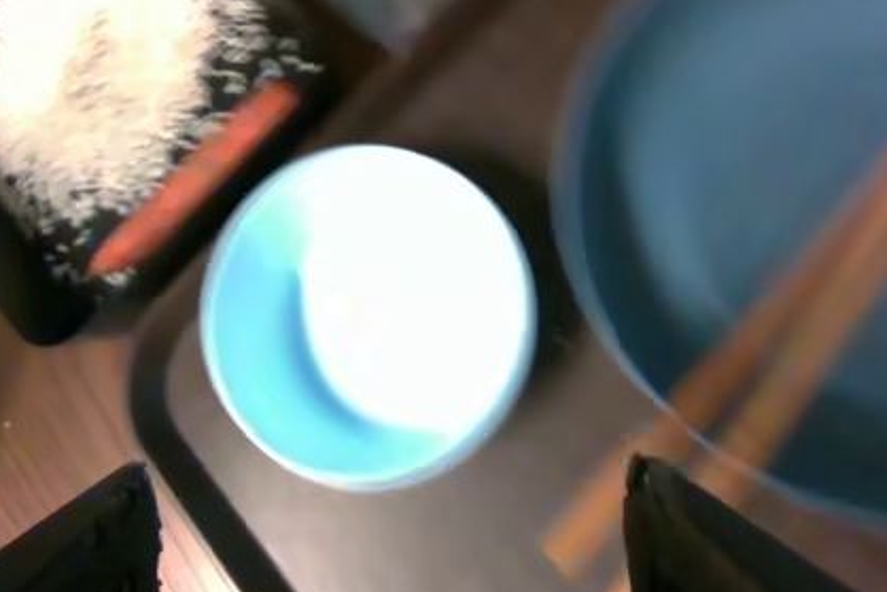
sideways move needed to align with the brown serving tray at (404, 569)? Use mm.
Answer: right by 10 millimetres
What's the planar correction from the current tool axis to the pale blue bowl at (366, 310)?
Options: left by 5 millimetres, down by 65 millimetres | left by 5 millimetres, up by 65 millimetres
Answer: left by 5 millimetres, down by 65 millimetres
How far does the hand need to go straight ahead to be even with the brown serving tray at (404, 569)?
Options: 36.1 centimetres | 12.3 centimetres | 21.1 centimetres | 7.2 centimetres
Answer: 12.3 centimetres
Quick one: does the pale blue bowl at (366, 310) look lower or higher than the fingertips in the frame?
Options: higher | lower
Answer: higher
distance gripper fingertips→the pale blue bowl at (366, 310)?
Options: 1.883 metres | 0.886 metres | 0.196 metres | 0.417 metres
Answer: 0.196 metres
